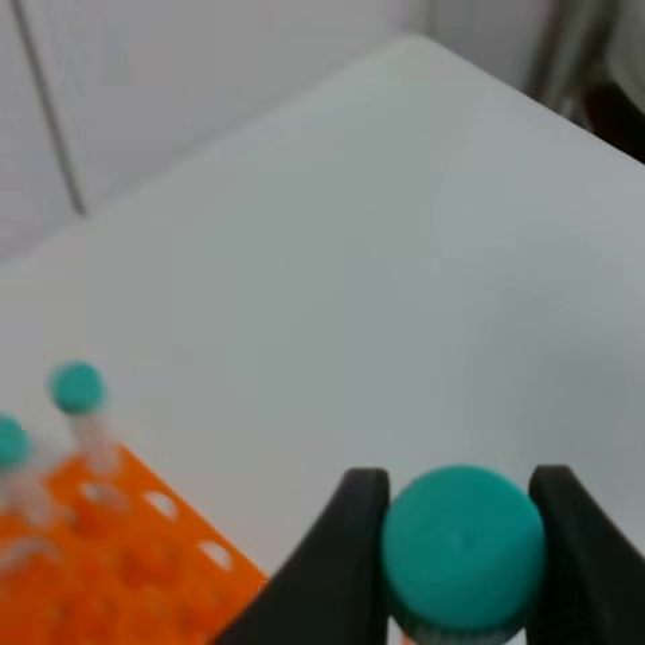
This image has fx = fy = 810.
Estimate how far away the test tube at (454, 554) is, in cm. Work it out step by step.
Physical size ≈ 2.0 cm
Endpoints: (382, 554), (546, 554)
Size in pixels = 546 - 382 = 164 px
Depth = focal length × physical size / size in pixels = 810 × 2.0 / 164 = 9.9 cm
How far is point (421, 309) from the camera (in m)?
0.50
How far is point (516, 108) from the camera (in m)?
0.64
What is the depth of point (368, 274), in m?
0.51
